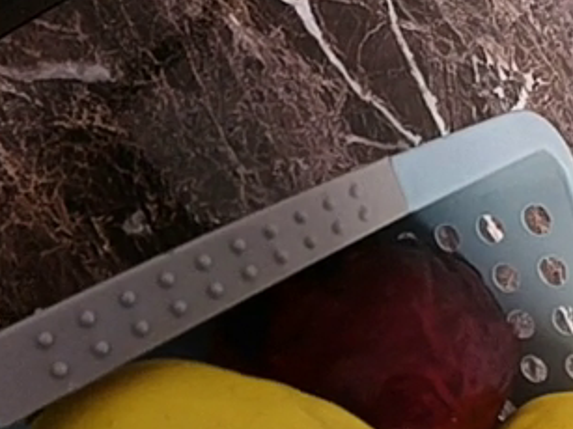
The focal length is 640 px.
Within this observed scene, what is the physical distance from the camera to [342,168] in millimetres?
220

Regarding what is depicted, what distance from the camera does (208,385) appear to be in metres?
0.09

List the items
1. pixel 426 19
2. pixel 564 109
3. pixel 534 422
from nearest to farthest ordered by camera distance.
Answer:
pixel 534 422, pixel 426 19, pixel 564 109

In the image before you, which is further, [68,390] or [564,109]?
[564,109]

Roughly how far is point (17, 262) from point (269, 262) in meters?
0.09

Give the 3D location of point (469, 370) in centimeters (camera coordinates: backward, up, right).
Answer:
(-13.4, -3.4, 4.0)

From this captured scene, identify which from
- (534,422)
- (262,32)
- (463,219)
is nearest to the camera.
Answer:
(534,422)

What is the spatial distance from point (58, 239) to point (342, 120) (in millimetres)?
108

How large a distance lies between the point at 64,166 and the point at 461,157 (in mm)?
102

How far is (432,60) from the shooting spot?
0.846ft

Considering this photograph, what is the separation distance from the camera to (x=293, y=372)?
12.8cm

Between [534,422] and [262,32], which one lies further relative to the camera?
[262,32]

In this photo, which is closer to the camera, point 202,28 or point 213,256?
point 213,256

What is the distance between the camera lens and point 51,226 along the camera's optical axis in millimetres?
161

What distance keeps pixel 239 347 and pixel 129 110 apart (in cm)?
8.0

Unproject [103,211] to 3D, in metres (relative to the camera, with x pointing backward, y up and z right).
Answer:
(-0.170, 0.001, -0.050)

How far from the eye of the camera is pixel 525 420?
136 millimetres

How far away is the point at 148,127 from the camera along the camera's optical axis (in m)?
0.18

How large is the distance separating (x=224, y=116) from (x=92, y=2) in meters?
0.05

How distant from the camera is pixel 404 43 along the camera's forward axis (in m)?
0.25

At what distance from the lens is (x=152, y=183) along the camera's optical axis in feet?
0.59

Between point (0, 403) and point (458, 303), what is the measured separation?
10.3 cm

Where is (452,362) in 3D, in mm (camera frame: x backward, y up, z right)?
(-132, -31, 36)
